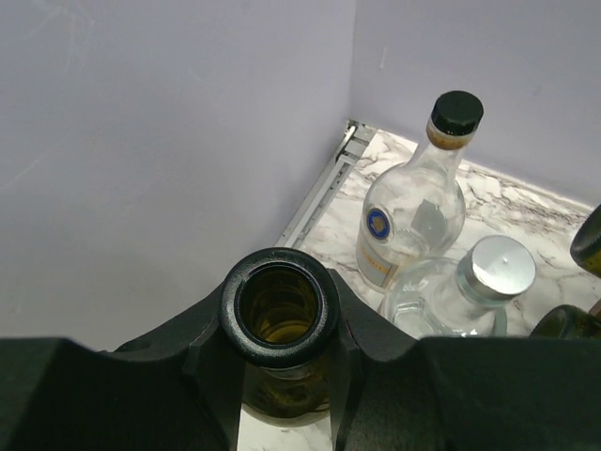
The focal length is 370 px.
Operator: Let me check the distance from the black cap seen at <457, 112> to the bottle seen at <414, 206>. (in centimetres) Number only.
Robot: 9.1
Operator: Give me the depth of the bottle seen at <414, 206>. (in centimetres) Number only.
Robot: 29.2
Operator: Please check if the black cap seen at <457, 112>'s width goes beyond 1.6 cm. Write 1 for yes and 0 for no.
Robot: 1
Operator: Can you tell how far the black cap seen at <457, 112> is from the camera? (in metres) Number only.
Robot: 0.217
